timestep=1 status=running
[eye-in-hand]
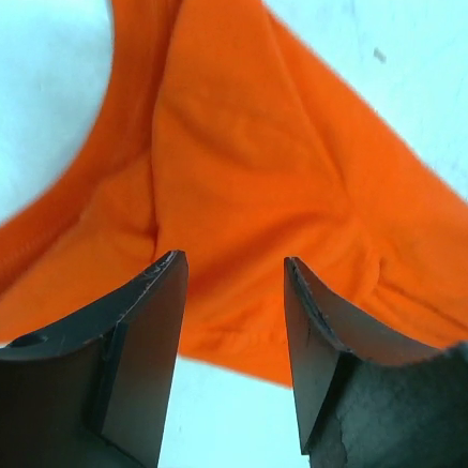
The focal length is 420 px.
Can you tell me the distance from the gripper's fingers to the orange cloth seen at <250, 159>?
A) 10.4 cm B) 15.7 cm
A
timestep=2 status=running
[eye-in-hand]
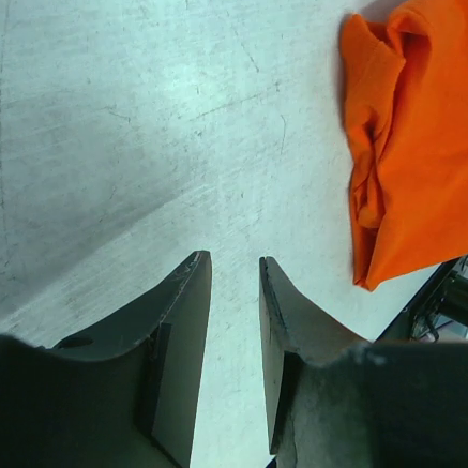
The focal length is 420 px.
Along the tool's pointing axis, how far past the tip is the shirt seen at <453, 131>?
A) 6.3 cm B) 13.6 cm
B
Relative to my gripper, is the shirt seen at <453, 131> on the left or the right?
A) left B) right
B
